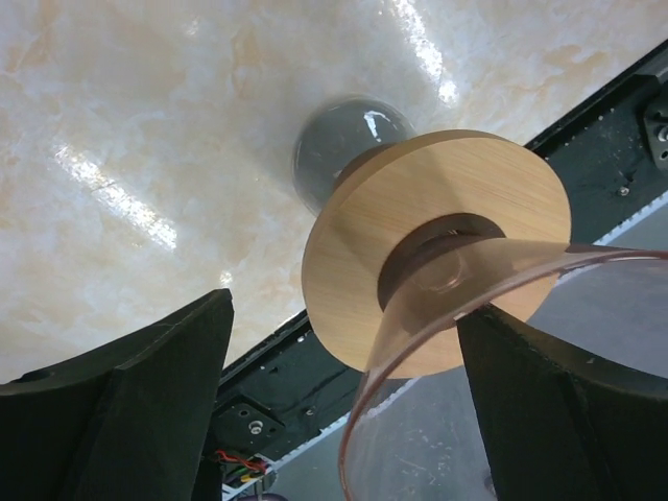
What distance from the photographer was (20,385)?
65mm

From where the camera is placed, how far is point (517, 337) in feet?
0.329

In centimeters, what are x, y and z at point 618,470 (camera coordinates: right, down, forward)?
(4.3, 3.4, 6.3)

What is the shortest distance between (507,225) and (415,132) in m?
0.146

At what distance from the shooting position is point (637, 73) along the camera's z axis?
1.014 ft

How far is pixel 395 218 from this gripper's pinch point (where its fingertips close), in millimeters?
37

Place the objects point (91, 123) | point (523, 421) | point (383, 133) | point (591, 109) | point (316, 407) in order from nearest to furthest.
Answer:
point (523, 421), point (91, 123), point (383, 133), point (591, 109), point (316, 407)

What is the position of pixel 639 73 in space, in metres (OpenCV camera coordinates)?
(0.230, -0.136, 0.309)

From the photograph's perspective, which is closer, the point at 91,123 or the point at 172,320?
the point at 172,320

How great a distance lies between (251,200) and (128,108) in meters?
0.092

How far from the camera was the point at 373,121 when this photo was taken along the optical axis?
0.277m

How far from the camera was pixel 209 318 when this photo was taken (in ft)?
0.412

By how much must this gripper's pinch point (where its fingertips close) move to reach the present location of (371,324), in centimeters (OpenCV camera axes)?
(1.3, 1.2, 2.8)

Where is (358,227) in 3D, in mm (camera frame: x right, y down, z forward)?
(7, -9, 151)

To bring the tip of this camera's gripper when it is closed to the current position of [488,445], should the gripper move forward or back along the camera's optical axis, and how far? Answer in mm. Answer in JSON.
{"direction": "back", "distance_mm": 34}

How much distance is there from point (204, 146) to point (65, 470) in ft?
0.732

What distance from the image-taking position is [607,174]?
344 millimetres

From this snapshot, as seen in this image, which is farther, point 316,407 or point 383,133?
point 316,407

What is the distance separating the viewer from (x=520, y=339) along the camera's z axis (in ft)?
0.323

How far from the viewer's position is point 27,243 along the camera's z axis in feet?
0.863

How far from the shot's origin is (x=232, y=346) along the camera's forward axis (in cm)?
34.8

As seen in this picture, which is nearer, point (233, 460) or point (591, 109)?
point (591, 109)

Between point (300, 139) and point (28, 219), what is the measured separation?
7.10 inches

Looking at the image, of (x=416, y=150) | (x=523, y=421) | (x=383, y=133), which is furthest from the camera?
(x=383, y=133)

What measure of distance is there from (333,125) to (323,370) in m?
0.225

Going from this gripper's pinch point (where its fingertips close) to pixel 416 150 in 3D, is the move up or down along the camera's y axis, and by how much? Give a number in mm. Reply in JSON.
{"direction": "up", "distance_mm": 54}
